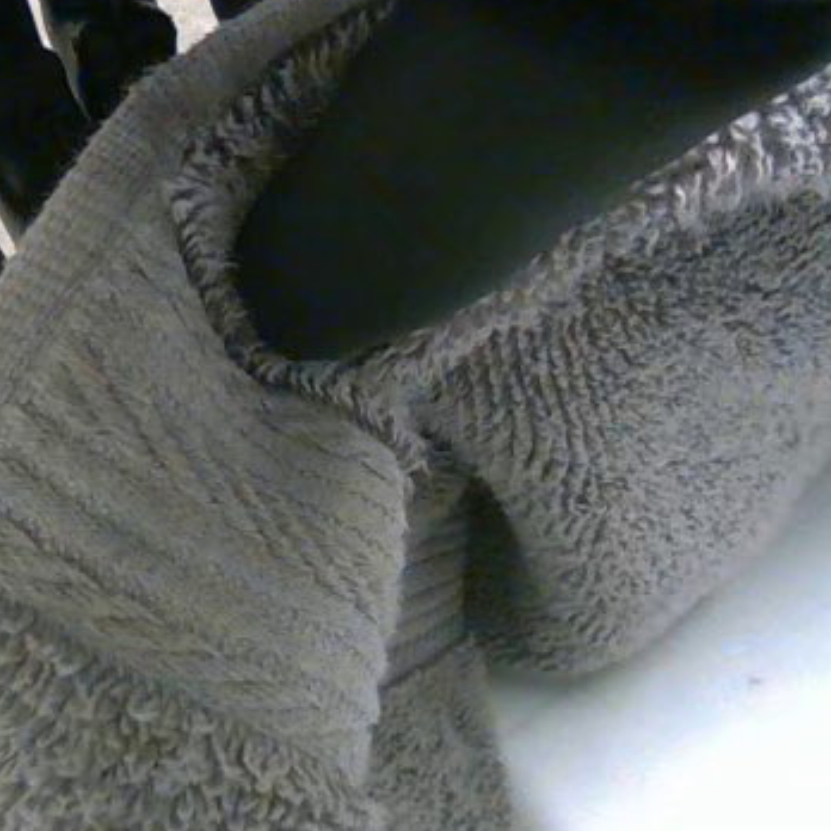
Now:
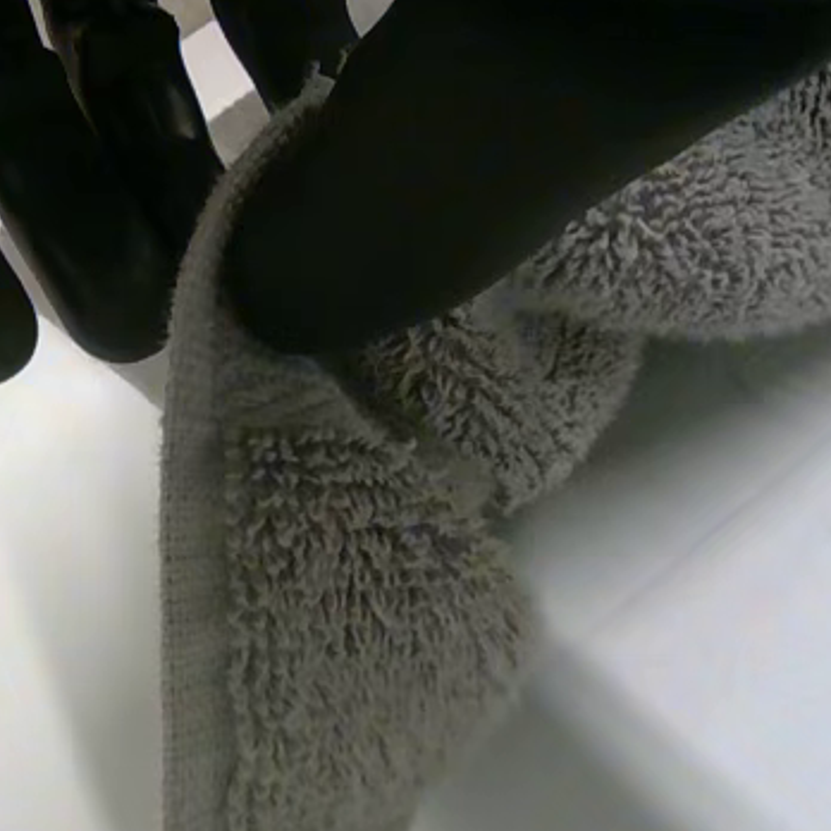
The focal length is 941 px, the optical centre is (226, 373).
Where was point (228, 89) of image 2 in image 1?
hidden
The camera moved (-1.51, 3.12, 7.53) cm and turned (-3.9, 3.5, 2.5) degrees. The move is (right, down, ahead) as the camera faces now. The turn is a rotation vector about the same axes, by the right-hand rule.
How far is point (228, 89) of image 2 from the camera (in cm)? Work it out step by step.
Same point in image 1: hidden, so can't triangulate
Depth by eye ≈ 53.5 cm
